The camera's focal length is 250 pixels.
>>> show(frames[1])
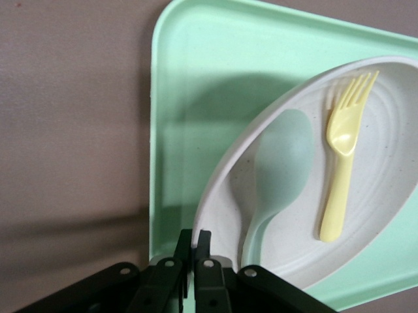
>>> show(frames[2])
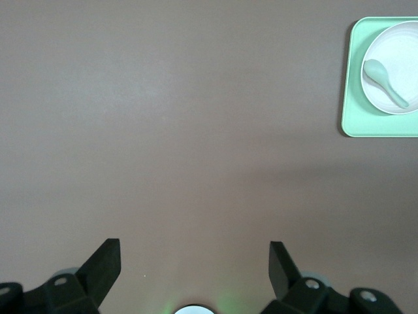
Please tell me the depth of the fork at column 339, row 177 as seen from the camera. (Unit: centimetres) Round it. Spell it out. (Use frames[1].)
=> nineteen centimetres
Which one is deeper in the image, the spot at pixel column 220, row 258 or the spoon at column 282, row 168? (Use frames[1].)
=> the spoon at column 282, row 168
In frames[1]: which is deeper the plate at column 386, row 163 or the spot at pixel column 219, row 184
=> the plate at column 386, row 163
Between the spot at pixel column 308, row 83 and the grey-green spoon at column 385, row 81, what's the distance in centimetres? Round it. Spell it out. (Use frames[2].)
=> seventeen centimetres
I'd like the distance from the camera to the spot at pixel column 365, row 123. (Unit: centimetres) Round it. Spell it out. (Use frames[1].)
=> eighteen centimetres
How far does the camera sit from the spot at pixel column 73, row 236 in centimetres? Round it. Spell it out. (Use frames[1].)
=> sixteen centimetres
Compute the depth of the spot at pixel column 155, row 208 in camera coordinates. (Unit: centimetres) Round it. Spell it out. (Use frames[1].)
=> seventeen centimetres
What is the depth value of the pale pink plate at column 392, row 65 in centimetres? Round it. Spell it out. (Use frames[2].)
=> fifty-seven centimetres
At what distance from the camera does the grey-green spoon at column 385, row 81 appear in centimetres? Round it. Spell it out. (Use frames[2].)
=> fifty-seven centimetres
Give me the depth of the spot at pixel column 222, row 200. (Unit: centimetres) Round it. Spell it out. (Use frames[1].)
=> sixteen centimetres
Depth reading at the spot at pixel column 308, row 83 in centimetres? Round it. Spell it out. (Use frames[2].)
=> fifty-nine centimetres
